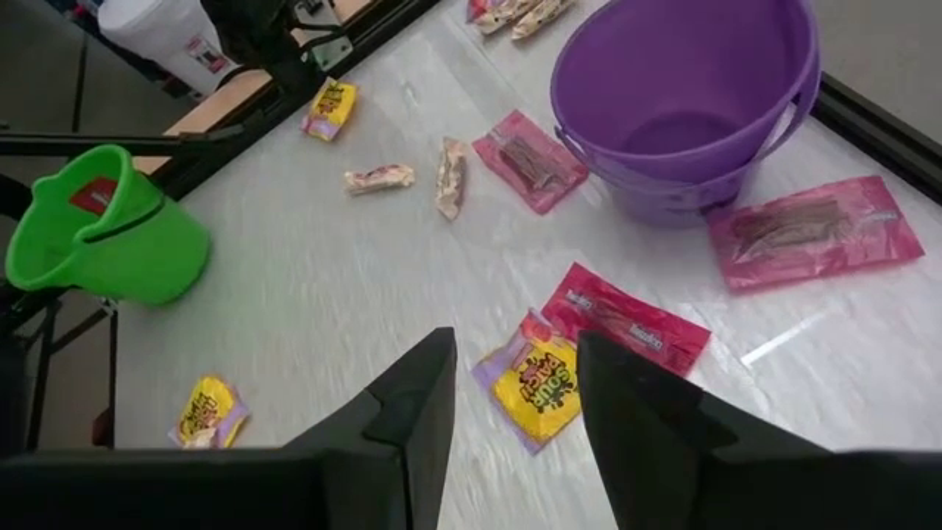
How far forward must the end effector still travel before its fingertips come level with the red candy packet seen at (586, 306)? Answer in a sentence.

Looking down the gripper's axis, the fingertips are behind the red candy packet seen at (586, 306) by 0.233 meters.

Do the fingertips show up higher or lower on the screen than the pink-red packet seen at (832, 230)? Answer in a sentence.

The fingertips are lower in the photo.

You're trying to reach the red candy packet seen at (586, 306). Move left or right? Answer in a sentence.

Compared with the jaws, the red candy packet seen at (586, 306) is off to the right.

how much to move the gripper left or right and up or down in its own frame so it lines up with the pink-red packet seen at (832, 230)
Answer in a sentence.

The sideways and vertical offset from the gripper's axis to the pink-red packet seen at (832, 230) is 0.228 meters to the right and 0.031 meters down.

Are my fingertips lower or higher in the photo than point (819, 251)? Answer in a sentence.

The fingertips are lower in the photo.

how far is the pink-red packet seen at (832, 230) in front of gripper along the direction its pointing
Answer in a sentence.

The remaining forward travel before the fingers are even with the pink-red packet seen at (832, 230) is 0.208 meters.

